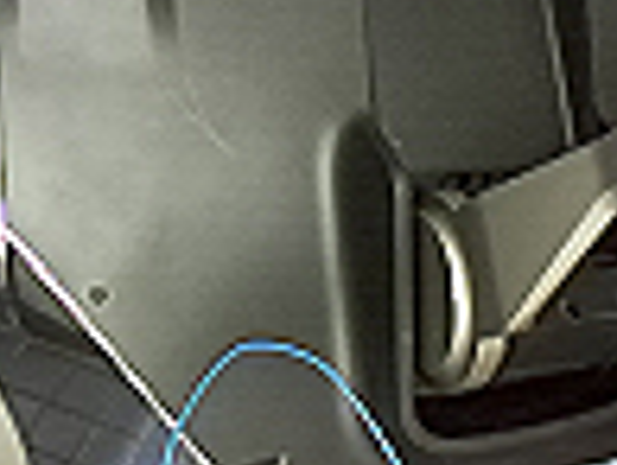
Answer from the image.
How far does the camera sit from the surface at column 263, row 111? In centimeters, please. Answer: 36.7cm
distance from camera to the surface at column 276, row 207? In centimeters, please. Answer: 36.5cm
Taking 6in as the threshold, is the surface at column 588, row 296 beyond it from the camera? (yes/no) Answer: yes
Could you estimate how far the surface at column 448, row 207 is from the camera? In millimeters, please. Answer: 332mm
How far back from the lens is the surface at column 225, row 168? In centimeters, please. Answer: 35.9cm
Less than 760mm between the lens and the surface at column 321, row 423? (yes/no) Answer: yes
